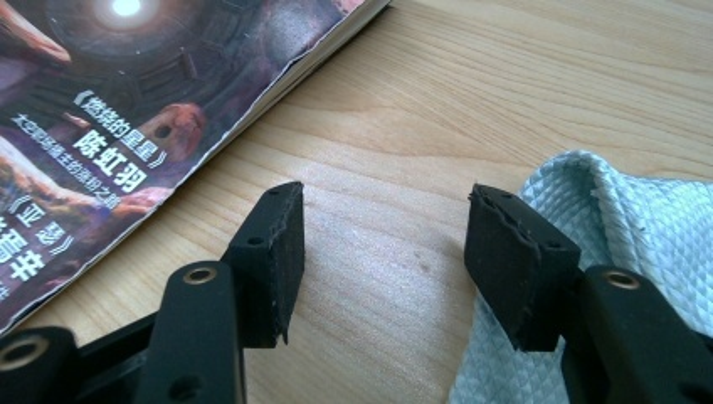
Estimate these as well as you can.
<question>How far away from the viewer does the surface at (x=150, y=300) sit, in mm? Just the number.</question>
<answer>100</answer>
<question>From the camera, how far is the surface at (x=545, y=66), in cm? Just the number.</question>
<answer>15.9</answer>
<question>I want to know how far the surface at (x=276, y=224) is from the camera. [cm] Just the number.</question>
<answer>7.2</answer>
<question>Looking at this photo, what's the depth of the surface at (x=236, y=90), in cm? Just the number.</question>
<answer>11.7</answer>
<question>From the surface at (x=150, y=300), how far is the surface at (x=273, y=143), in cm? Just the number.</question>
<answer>6.4</answer>
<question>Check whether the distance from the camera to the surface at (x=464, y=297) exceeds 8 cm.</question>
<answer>yep</answer>
